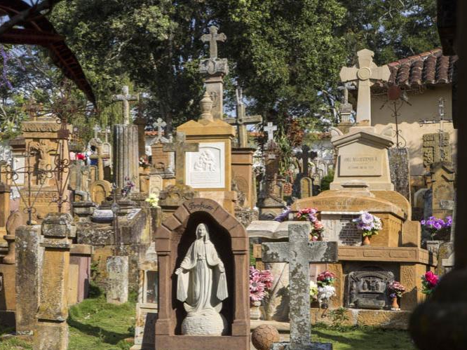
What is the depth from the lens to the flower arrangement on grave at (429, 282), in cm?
1011.7
